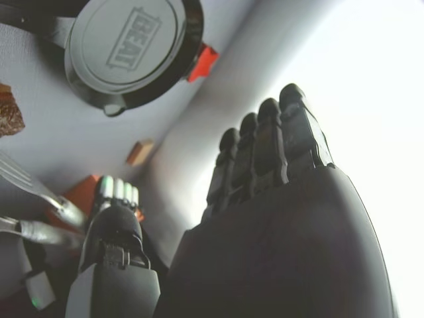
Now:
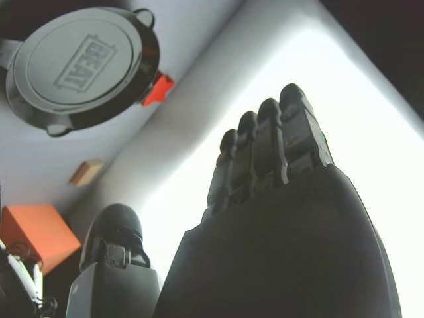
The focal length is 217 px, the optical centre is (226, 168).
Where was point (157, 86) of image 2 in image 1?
[201, 59]
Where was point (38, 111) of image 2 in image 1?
[95, 92]
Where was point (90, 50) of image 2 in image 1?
[136, 24]
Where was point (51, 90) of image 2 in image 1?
[104, 70]
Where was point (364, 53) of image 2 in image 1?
out of view
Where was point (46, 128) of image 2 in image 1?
[103, 108]
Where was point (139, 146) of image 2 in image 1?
[186, 125]
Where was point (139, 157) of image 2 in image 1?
[186, 136]
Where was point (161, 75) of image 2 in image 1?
[205, 46]
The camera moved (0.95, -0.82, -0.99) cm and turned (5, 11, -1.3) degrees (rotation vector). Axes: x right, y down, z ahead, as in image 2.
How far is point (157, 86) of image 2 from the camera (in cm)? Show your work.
Same point in image 1: (201, 59)
Lens distortion: small
With the camera's turn undone = (201, 59) rotated by (-5, -11, 1.3) degrees = (161, 77)
Parallax in y = 77 - 86 = -9 px, too small to triangulate
Depth by eye ≈ 30.1 cm
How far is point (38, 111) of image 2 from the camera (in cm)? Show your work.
Same point in image 1: (95, 92)
Lens distortion: small
With the camera's turn undone = (95, 92) rotated by (-5, -11, 1.3) degrees = (37, 99)
Parallax in y = 99 - 111 = -12 px
Pixels from centre = 99 - 168 = -69 px
Depth = (focal length × move down - pixels from centre × move ahead) / parallax = (217 × (-0.82) - (-69) × (-0.99)) / (-12) = (-177.94 - 68.31) / (-12) = -246.25 / (-12) = 20.5 cm
